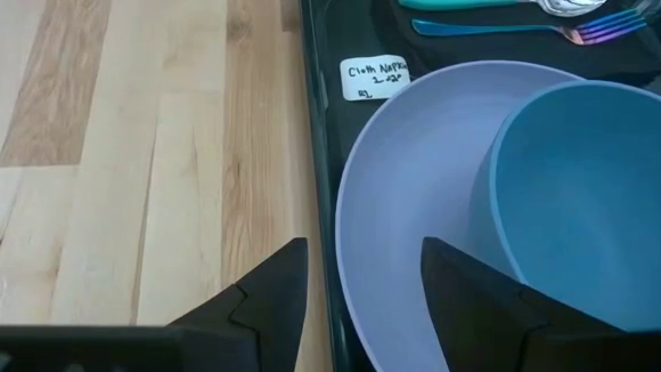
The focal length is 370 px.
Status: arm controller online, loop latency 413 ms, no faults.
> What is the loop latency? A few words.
It's 413 ms.
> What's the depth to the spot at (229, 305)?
The camera is 6 cm from the spot at (229, 305).
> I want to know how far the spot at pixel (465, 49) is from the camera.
The spot at pixel (465, 49) sits about 30 cm away.
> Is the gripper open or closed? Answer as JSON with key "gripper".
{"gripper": "open"}
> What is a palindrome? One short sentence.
A palindrome is a word or phrase that reads the same backwards and forwards.
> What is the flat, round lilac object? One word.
Plate
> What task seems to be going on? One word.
Tableware-arranging
